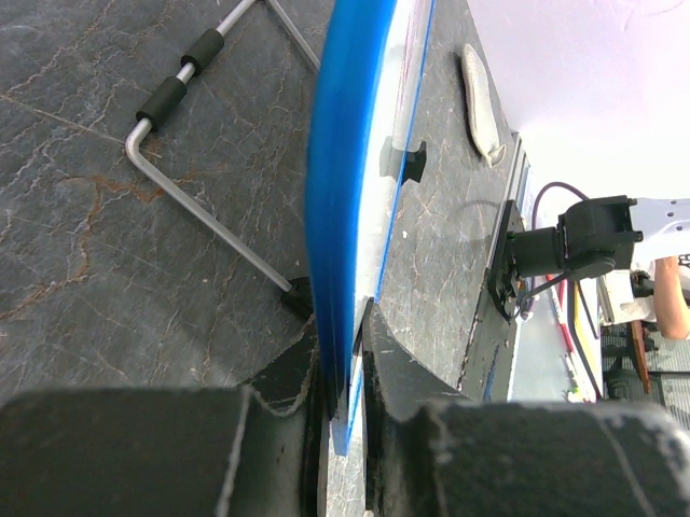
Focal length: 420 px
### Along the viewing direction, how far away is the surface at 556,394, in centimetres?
Around 71.2 centimetres

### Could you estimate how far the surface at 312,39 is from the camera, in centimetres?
Around 28.7 centimetres

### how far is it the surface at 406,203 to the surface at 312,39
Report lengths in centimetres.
Around 14.9 centimetres

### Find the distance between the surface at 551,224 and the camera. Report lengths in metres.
Around 0.847 metres

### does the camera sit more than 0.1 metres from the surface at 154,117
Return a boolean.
True

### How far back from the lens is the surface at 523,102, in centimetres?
Around 72.9 centimetres

